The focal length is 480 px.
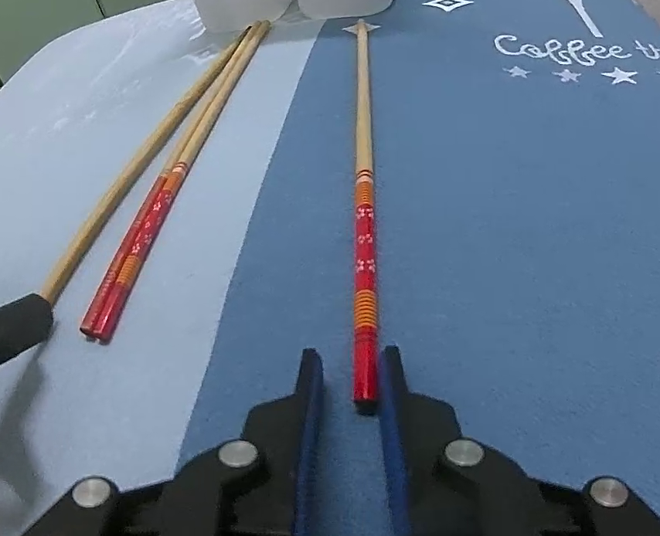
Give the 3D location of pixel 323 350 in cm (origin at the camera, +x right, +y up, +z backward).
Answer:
(-0.2, -2.4, -13.4)

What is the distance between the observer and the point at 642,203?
0.467 ft

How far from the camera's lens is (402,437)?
0.085 meters

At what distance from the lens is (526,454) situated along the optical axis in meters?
0.104

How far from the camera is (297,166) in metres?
0.188

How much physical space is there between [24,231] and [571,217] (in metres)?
0.245

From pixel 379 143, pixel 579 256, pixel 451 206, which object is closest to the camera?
pixel 579 256

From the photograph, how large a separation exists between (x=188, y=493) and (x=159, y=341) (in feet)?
0.292

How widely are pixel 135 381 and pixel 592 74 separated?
240 mm

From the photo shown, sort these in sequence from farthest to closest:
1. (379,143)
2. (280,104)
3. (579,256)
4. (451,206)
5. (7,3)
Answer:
1. (7,3)
2. (280,104)
3. (379,143)
4. (451,206)
5. (579,256)

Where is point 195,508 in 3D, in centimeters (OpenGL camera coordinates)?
(-2.0, -3.6, -6.3)

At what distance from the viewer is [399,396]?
0.098 meters

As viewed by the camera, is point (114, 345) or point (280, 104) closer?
point (114, 345)

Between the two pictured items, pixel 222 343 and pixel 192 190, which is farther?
pixel 192 190

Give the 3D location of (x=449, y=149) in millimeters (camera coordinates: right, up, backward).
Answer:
(47, 46, -177)

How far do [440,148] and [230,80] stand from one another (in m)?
0.128

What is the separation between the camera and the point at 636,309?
12.0 centimetres

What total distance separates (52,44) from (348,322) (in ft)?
1.607

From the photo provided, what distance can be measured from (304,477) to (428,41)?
23.5 centimetres

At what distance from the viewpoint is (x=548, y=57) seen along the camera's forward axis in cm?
20.9

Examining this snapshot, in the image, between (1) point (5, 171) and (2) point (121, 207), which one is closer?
(2) point (121, 207)

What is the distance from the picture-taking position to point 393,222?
160mm

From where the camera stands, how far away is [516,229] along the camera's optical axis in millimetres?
147
